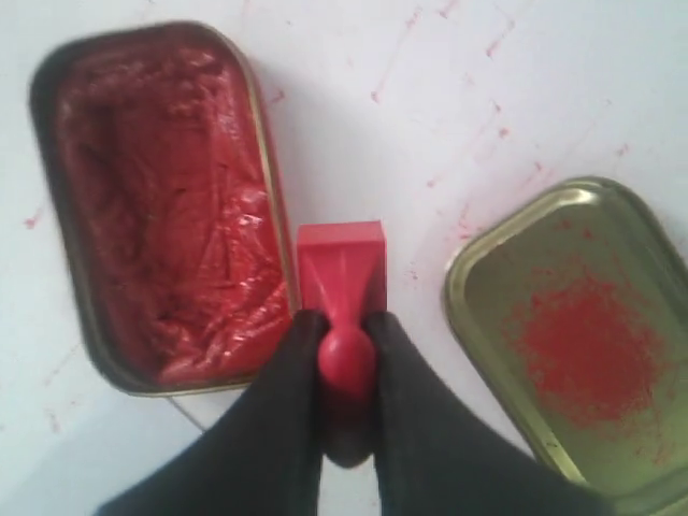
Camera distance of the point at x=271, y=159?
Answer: 0.198 meters
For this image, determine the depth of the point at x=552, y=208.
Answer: 0.201 meters
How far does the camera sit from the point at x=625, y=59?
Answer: 0.194 meters
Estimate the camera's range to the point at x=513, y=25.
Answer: 0.194 meters
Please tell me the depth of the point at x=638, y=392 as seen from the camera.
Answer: 0.208 meters
